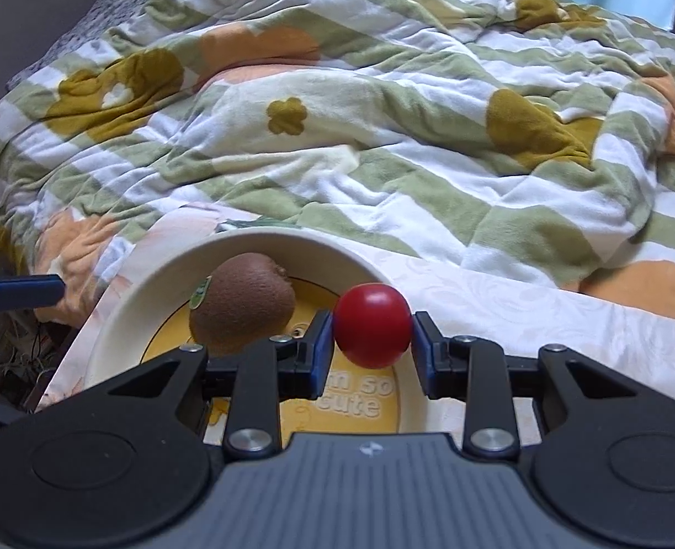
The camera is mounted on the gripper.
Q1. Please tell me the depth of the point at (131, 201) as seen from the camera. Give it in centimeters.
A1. 58cm or so.

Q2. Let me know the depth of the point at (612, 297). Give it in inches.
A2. Looks like 14in.

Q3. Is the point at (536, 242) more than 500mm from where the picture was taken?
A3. nope

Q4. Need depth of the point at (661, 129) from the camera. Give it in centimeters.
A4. Depth: 44cm.

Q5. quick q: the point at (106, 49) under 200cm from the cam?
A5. yep

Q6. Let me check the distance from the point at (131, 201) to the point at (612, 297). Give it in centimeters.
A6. Best guess: 66cm.

